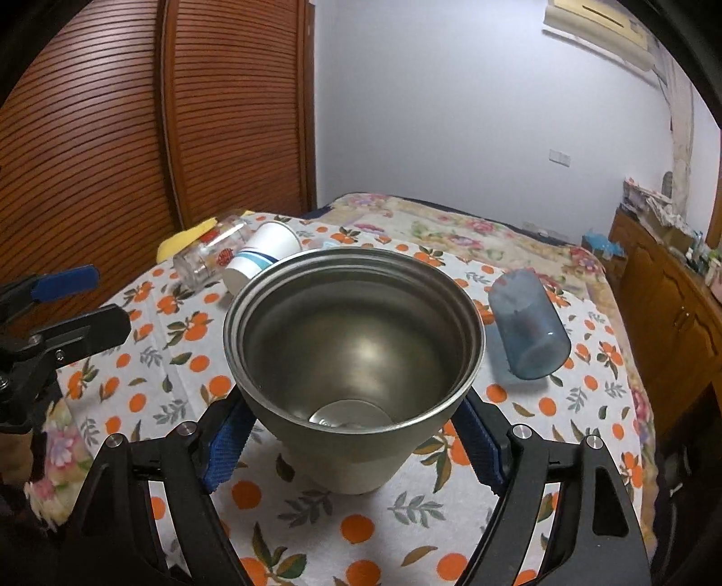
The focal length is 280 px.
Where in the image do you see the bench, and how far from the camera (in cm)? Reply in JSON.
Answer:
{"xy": [181, 370], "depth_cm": 22.2}

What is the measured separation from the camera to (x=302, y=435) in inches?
2.63

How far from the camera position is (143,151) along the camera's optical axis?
556 millimetres

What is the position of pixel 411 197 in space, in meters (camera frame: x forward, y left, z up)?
(2.153, -0.477, 0.834)

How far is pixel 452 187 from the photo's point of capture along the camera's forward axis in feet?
6.41

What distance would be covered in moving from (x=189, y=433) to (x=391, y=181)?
2342mm

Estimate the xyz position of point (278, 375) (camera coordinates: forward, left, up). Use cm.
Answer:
(12.4, 3.5, -3.6)

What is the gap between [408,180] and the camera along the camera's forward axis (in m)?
2.08

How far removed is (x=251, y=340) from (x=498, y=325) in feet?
0.80

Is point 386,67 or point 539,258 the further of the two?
point 386,67

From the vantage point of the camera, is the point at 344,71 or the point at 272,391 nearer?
the point at 272,391

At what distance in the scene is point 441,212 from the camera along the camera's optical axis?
1.31 meters

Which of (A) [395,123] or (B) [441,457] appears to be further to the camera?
(A) [395,123]

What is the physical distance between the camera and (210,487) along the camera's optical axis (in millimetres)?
58

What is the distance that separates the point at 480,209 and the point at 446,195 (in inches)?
11.55

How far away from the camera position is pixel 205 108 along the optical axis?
66.0 centimetres

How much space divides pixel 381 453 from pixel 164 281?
1.291 ft

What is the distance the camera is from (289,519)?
134mm
